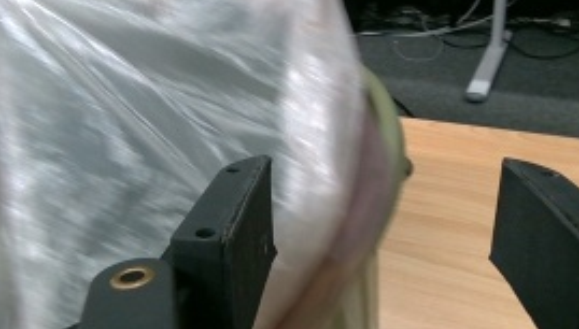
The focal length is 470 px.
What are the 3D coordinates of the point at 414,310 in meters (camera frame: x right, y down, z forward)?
(0.091, 0.106, 0.331)

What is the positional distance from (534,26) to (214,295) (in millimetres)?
2118

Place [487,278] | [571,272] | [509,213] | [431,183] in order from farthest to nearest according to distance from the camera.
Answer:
[431,183] → [487,278] → [509,213] → [571,272]

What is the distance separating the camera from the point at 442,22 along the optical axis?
1.974m

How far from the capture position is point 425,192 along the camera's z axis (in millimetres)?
413

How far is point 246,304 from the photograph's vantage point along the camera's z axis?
0.077 metres

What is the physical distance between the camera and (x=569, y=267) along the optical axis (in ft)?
0.228

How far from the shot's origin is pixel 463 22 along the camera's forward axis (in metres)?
1.906

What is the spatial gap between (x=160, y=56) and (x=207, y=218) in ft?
0.371

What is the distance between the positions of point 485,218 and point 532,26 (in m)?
1.793

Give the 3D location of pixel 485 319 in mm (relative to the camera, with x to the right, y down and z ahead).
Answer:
(136, 108, 312)

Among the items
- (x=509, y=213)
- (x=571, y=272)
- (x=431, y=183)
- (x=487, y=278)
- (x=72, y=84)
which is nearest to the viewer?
(x=571, y=272)

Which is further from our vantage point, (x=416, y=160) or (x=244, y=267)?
(x=416, y=160)

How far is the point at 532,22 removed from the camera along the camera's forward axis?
1838 mm

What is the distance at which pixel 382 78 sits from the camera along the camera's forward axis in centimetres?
176.9

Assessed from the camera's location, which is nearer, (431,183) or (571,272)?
(571,272)

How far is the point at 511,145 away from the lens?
17.07 inches

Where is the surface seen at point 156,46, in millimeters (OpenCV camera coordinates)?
(-47, -42, 173)

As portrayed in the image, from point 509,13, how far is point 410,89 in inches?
25.09

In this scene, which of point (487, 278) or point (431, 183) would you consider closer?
point (487, 278)

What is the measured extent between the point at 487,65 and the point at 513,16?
0.425 m

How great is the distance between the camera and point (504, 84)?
5.164 ft

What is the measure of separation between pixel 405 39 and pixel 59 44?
1.949 meters
